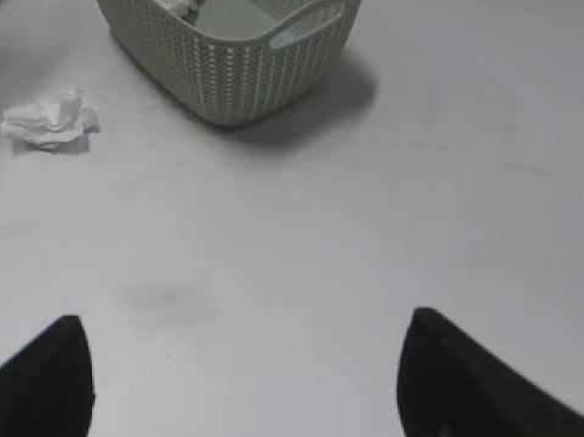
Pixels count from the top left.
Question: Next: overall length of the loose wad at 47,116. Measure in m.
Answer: 0.064

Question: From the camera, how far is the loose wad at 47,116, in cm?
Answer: 42.8

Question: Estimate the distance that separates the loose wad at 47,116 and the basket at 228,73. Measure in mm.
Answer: 140

